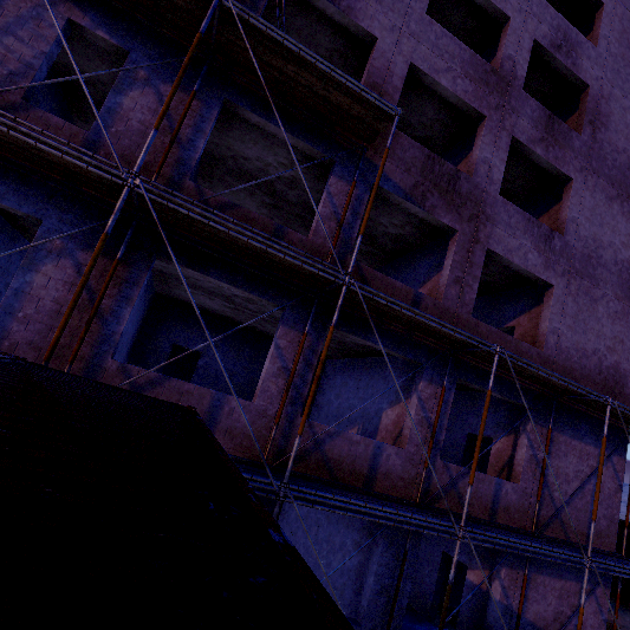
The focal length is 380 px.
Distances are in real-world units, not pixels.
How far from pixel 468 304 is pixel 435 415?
129 inches

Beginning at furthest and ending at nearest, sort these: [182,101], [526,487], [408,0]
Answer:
[408,0]
[526,487]
[182,101]

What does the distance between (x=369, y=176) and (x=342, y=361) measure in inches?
314

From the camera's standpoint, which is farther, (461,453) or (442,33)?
(461,453)

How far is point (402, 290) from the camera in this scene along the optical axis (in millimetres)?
9832

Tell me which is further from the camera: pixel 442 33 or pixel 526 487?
pixel 442 33

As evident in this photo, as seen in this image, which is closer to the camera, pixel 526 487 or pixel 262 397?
pixel 262 397

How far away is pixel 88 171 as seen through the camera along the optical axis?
651cm

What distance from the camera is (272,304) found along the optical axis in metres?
8.64

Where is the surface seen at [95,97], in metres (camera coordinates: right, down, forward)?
(-6.18, -6.10, 11.09)

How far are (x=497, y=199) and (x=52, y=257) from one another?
11.5m

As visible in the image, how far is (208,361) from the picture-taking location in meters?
15.5

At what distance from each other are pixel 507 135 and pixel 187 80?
31.2 ft

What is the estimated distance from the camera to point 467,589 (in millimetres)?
10987

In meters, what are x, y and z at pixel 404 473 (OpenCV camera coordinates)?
(2.24, 3.94, 9.14)

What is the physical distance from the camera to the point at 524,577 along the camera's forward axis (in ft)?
32.1

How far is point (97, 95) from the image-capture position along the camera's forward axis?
10950 mm

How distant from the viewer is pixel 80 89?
431 inches

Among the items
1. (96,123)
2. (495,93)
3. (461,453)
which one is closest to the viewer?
(96,123)

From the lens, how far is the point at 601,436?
11863mm

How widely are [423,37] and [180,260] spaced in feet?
31.7

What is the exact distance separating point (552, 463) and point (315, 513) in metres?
7.76

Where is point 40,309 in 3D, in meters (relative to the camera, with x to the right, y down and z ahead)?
(-4.95, -0.08, 6.95)
